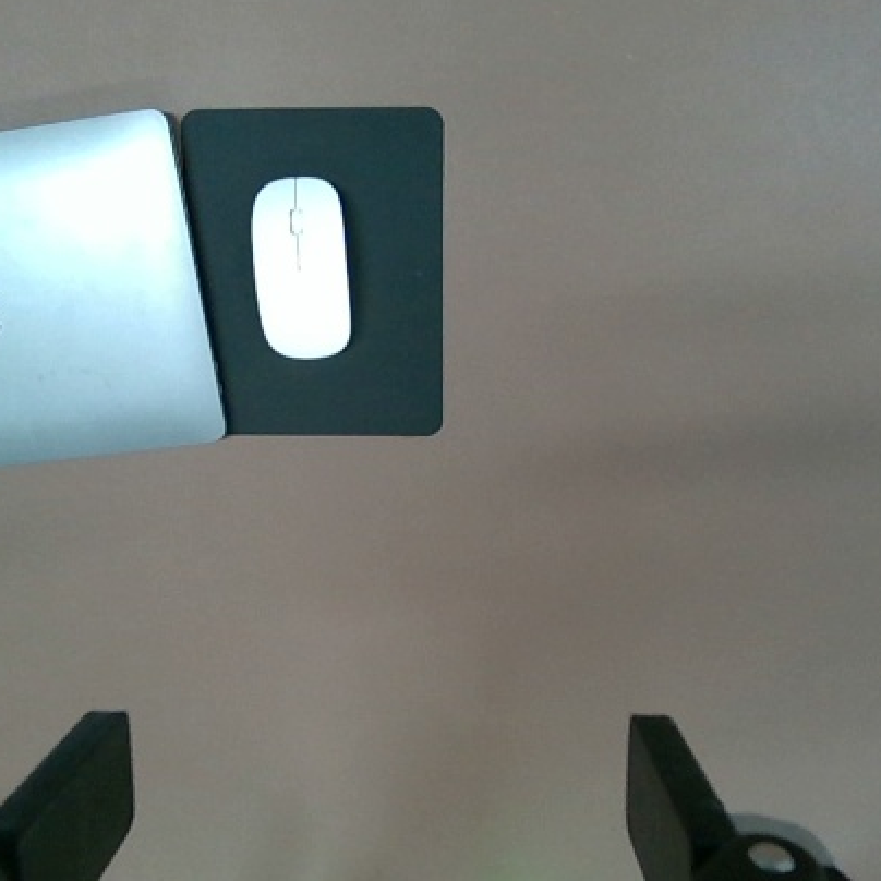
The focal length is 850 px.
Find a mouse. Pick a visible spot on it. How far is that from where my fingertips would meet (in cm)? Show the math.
Where the fingertips would meet: pixel (379, 758), depth ~ 16.4 cm
Mouse: pixel (297, 212), depth ~ 52.9 cm
Forward = object depth - fingertip depth = 52.9 - 16.4 = 36.5 cm
Right of the fingertips ~ -7.4 cm
Down from the fingertips ~ -20.4 cm
Distance = sqrt(forward**2 + right**2 + down**2) = sqrt(36.5**2 + (-7.4)**2 + (-20.4)**2) = 42.5 cm
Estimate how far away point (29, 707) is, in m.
0.636
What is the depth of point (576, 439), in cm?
57.0
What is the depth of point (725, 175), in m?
0.523
